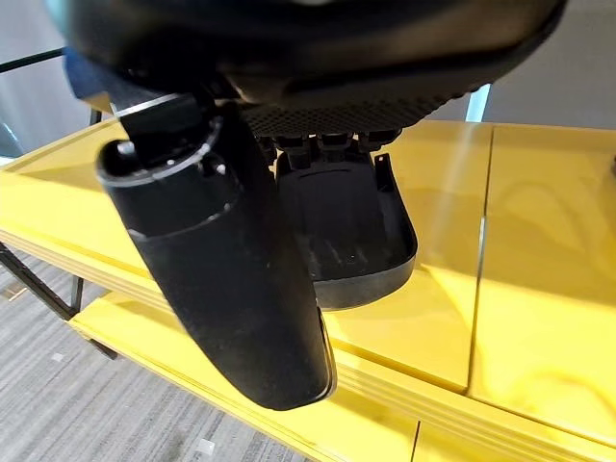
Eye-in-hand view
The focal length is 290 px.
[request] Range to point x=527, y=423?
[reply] Around 18.3 centimeters.
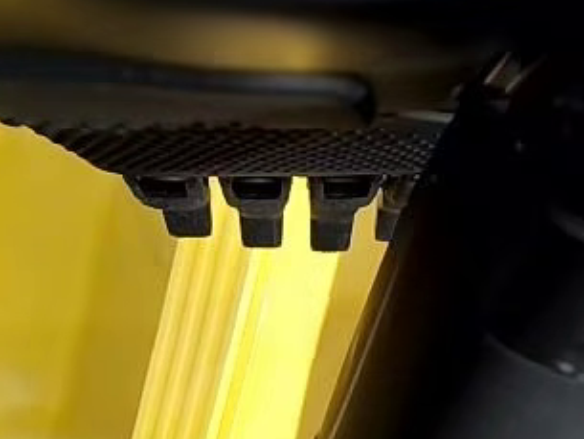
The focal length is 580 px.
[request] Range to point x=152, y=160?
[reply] Around 10.6 centimeters.
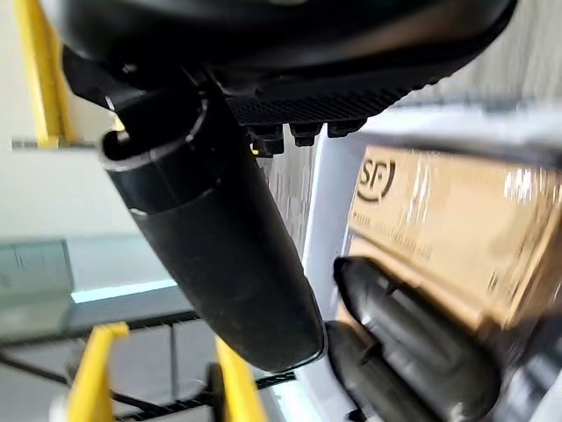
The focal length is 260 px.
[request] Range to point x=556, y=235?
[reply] Around 23.0 centimeters.
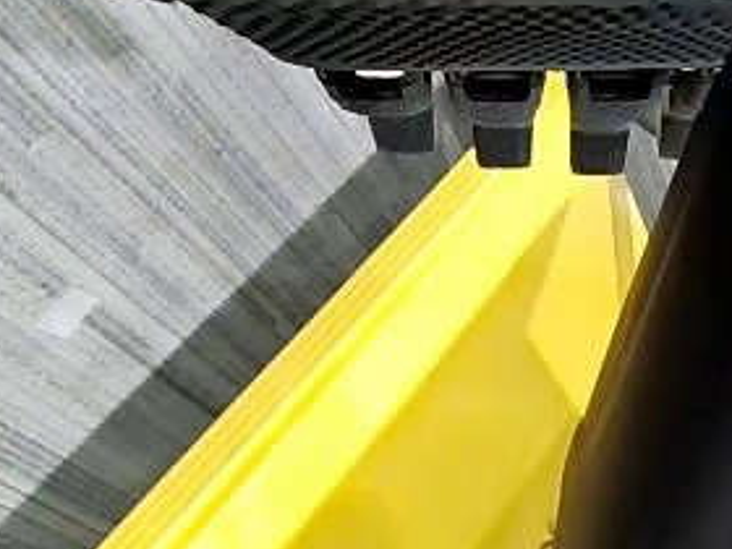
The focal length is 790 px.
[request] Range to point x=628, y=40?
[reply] Around 8.6 centimeters.
